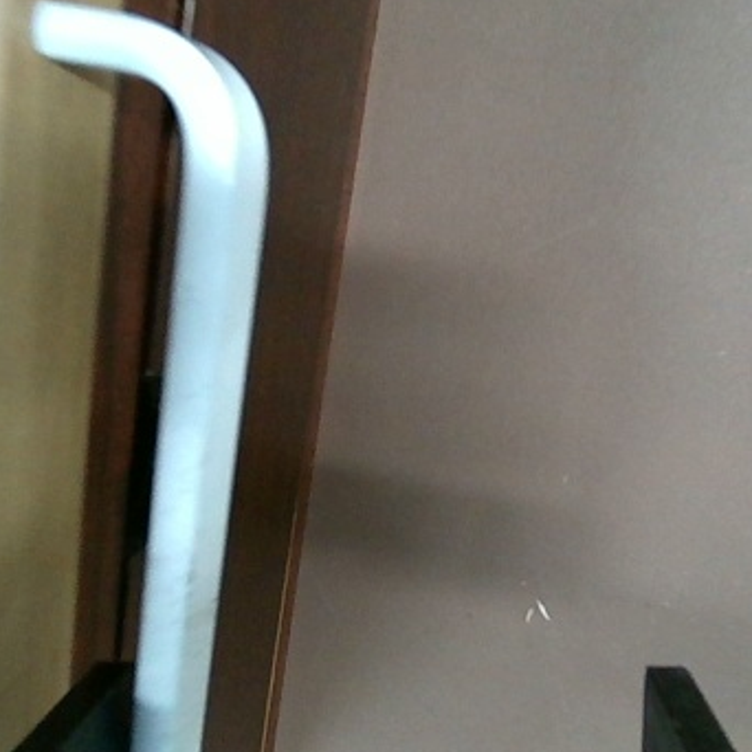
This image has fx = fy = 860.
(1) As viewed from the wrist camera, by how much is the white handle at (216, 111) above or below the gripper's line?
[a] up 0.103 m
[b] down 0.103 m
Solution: a
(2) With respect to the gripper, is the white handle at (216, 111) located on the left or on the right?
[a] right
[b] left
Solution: b
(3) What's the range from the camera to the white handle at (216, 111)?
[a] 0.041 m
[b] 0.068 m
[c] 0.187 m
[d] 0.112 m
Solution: d
